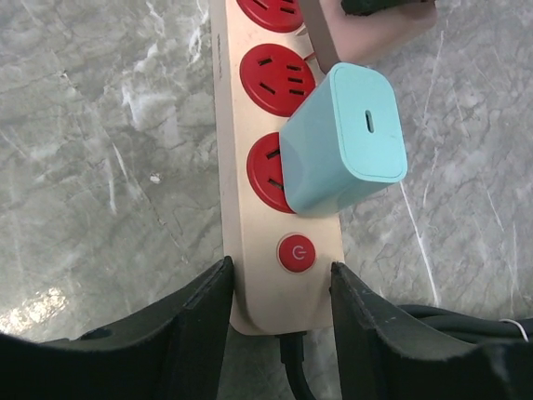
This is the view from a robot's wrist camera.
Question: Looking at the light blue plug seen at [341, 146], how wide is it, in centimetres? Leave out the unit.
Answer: 4.7

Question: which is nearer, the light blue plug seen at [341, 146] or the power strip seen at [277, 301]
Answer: light blue plug

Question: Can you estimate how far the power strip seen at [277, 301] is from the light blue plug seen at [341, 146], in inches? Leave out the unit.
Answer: 2.6

